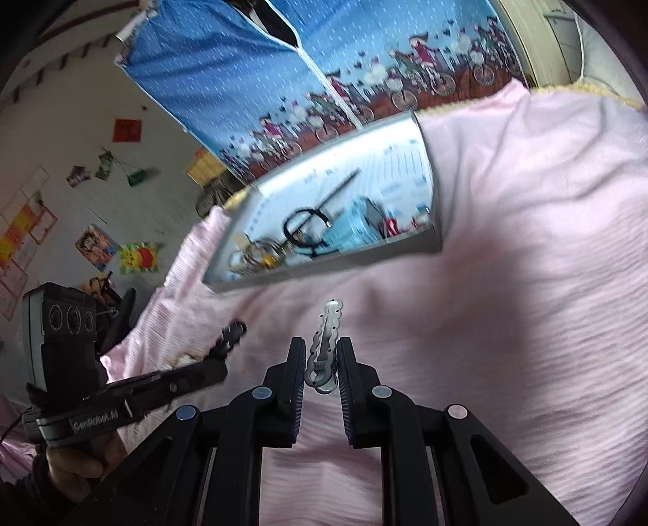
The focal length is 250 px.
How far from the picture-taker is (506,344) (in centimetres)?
11.1

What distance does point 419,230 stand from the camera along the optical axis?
17.5 cm

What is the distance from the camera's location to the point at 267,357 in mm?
227

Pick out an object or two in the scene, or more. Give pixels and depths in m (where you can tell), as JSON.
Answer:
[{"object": "pink blanket", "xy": [527, 243], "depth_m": 0.130}, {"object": "blue printed fabric", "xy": [251, 81], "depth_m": 0.762}, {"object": "black clip", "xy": [235, 332], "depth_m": 0.161}, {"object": "clear wavy hair clip", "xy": [326, 344]}, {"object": "grey tray", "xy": [429, 170]}, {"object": "black hair tie", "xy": [302, 227]}]

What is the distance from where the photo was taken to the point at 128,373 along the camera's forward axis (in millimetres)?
383

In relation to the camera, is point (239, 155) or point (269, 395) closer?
point (269, 395)

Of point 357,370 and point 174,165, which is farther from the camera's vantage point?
point 174,165

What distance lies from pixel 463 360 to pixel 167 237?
2.442 meters

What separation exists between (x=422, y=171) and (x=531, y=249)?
0.165m

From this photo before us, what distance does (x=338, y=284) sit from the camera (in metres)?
0.224

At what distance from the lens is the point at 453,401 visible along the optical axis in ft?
0.372

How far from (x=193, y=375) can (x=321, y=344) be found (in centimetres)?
8.7

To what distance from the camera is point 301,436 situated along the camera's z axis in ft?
0.475

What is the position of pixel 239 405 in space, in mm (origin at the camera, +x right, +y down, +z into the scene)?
(-26, 40, 71)

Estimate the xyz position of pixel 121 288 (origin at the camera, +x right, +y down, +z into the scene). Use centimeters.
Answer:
(-165.3, 5.0, 158.7)

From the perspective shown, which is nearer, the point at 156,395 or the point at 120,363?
the point at 156,395

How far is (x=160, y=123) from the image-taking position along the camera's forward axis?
1864 millimetres

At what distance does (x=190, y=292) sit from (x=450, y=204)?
433 mm
